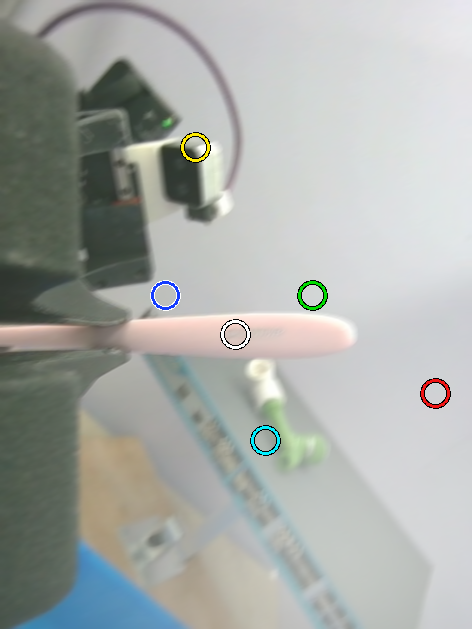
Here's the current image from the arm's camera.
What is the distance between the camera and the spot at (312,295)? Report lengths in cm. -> From the viewpoint of this photo, the spot at (312,295) is 75.2 centimeters away.
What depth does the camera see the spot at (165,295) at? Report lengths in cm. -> Relative to the camera, the spot at (165,295) sits at a depth of 77.6 centimeters.
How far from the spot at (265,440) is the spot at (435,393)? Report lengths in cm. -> distance from the spot at (435,393) to the spot at (265,440) is roughly 42.1 centimeters
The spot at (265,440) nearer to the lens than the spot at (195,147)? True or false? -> False
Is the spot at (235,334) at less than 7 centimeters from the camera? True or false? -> False
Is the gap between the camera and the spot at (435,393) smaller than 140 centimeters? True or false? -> True
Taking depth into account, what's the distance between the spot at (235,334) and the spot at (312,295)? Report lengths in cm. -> The Euclidean distance from the spot at (235,334) to the spot at (312,295) measures 64.4 centimeters.
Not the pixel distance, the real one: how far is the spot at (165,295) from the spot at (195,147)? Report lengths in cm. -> The straight-line distance between the spot at (165,295) and the spot at (195,147) is 49.1 centimeters.
